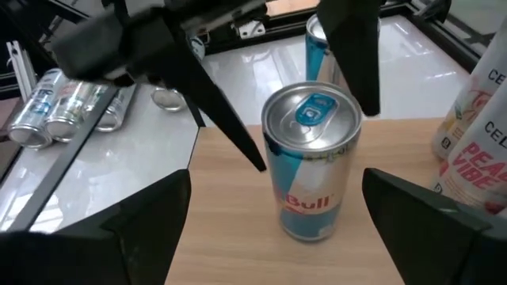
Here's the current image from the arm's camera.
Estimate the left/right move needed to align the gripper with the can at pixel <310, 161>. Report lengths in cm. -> Right: 1.9cm.
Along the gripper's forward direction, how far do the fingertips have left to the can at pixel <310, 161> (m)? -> Roughly 0.021m.
